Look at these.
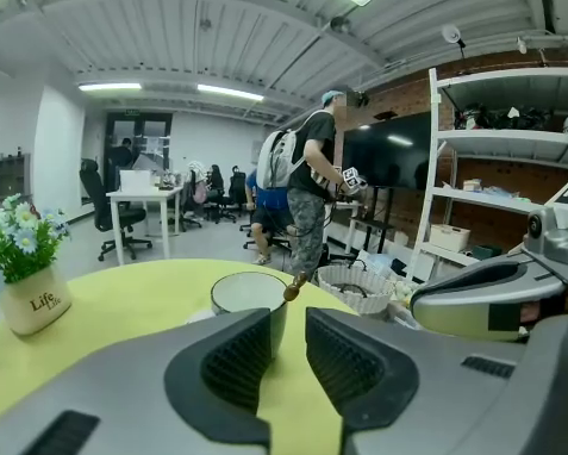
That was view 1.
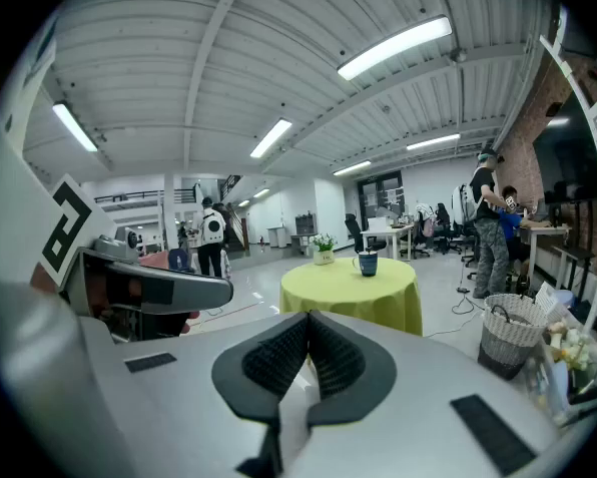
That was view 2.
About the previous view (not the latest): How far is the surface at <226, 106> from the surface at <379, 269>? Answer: The straight-line distance between the surface at <226, 106> and the surface at <379, 269> is 507 cm.
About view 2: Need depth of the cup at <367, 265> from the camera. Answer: The estimated depth of the cup at <367, 265> from the camera is 57 cm.
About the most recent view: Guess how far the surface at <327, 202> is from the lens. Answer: Looking through the camera, the surface at <327, 202> is about 477 cm away.
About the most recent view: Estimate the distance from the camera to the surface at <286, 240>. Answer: The camera's distance to the surface at <286, 240> comes out to 521 cm.
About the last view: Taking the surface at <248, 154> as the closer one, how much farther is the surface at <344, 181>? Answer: The depth of the surface at <344, 181> exceeds that of the surface at <248, 154> by 171 cm.
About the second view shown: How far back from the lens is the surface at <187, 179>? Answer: The surface at <187, 179> is at a depth of 417 cm.
